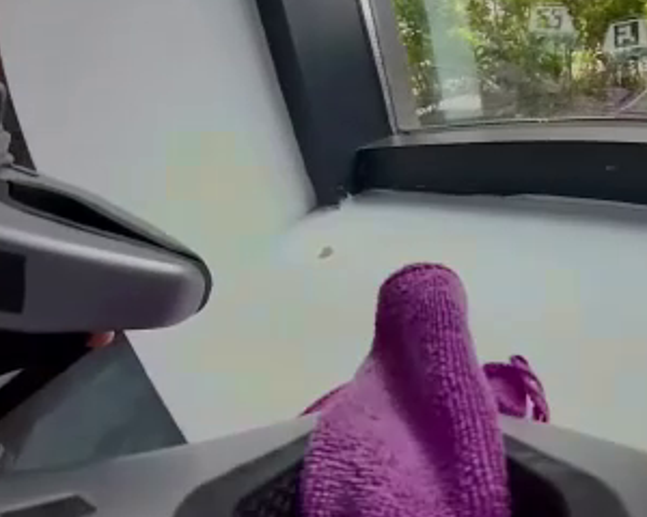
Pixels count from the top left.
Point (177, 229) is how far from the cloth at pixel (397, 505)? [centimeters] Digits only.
30.1

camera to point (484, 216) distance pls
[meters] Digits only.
0.244

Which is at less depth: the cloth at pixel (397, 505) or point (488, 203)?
cloth at pixel (397, 505)

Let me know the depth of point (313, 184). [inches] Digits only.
15.2

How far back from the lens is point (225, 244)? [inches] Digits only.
13.3

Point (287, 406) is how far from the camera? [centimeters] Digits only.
16.4

